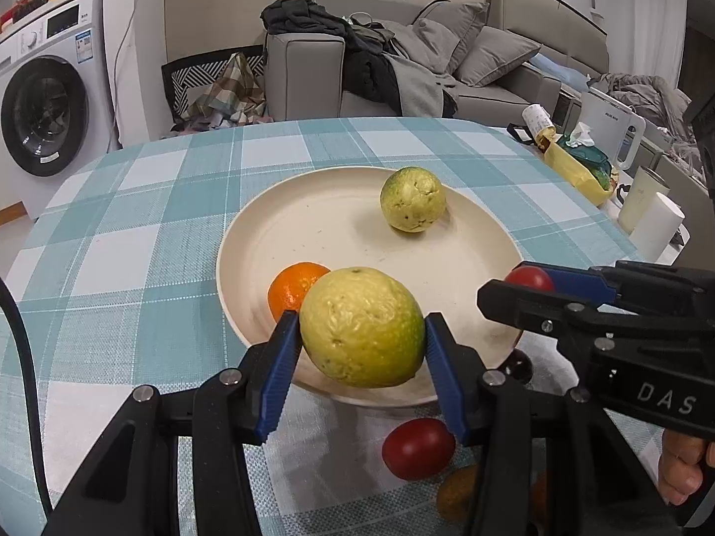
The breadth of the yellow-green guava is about 5.5 centimetres.
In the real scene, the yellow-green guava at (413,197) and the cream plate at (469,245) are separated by 7.3 centimetres, point to point.
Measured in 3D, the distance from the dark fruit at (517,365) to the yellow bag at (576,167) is 58.5 centimetres.
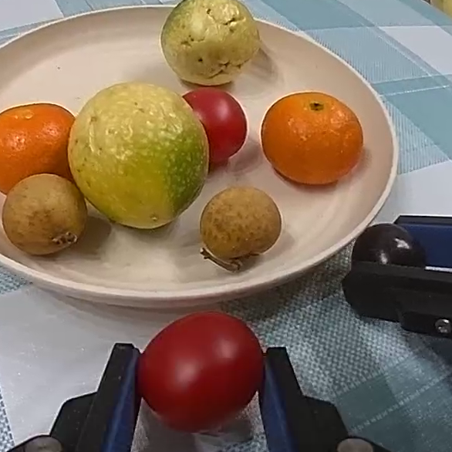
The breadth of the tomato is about 3.3 centimetres.
